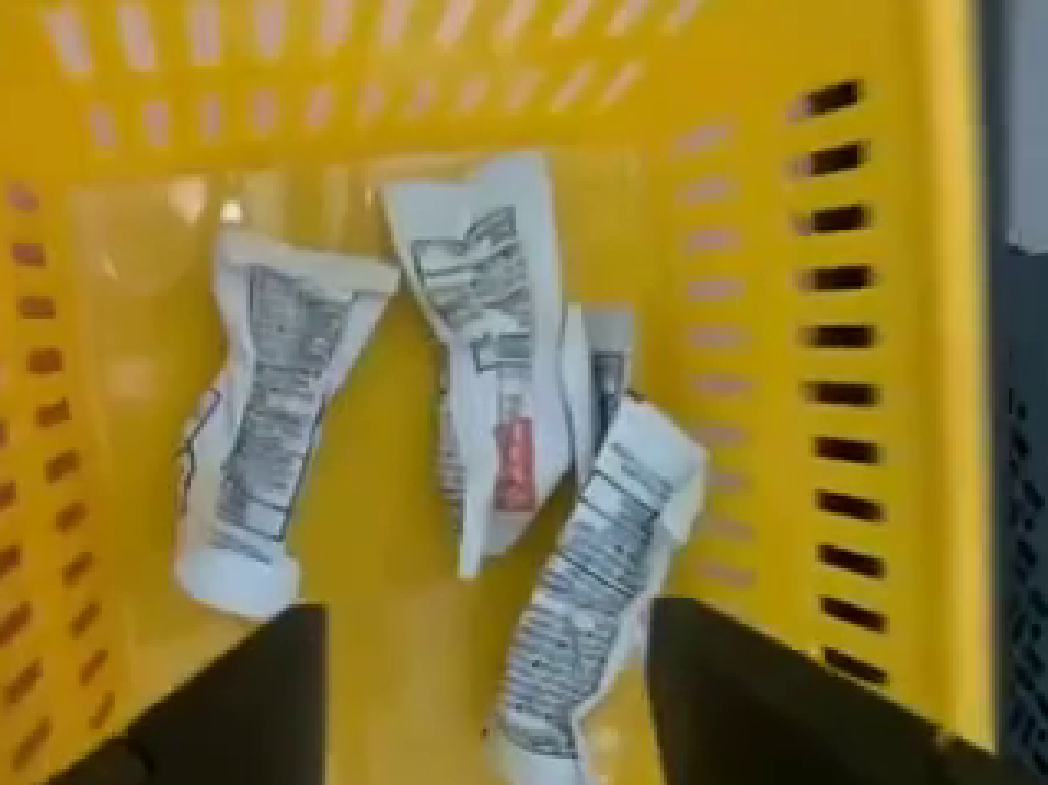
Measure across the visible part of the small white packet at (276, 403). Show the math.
True span: about 5.3 cm
Opposite edges: (230, 613), (310, 251)
Span in the image = sqrt((310 - 230)^2 + (613 - 251)^2) = 371 px
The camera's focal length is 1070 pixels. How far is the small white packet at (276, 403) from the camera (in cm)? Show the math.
Distance from the camera = focal length * true span / span in the image = 1070 * 5.3 / 371 = 15.3 cm
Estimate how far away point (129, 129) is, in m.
0.14
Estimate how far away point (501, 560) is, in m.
0.16
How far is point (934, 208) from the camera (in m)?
0.11
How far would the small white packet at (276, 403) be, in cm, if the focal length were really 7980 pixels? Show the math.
Distance from the camera = focal length * true span / span in the image = 7980 * 5.3 / 371 = 114.0 cm
